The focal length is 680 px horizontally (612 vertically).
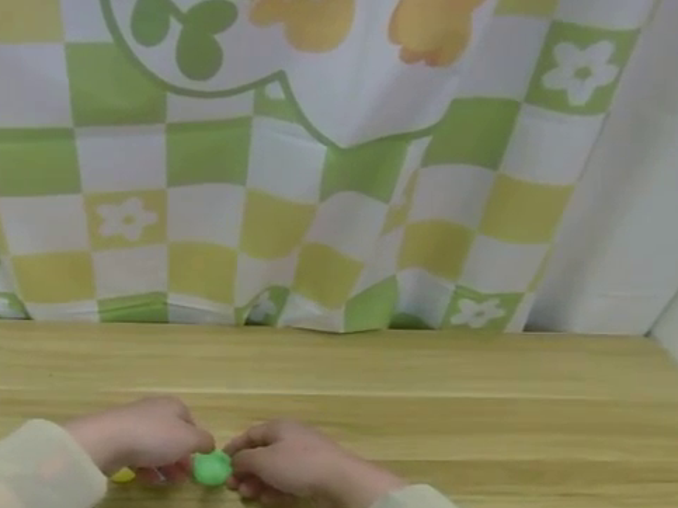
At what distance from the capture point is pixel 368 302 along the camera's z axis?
0.724m

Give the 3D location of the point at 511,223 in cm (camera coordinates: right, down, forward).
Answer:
(15.8, -2.9, 67.2)

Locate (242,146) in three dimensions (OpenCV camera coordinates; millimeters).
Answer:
(-84, -103, 597)

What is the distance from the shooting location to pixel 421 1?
19.36 inches

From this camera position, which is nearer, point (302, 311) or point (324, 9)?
point (324, 9)

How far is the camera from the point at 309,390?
64.9 cm

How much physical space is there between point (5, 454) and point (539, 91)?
0.496 m

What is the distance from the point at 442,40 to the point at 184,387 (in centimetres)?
38.3

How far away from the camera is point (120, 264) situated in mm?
647

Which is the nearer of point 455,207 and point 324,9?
point 324,9

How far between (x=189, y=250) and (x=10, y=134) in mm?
202

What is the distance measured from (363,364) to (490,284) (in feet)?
0.517

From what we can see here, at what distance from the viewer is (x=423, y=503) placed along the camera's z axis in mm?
409

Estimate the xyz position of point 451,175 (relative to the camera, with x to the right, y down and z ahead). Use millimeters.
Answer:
(99, -77, 649)

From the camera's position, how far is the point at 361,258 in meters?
0.640

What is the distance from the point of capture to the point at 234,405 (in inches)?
23.82

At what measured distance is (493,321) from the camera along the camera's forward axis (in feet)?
2.504

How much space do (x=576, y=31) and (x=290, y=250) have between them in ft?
0.976

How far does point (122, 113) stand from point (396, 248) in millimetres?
312

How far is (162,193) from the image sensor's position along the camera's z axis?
60.6 cm
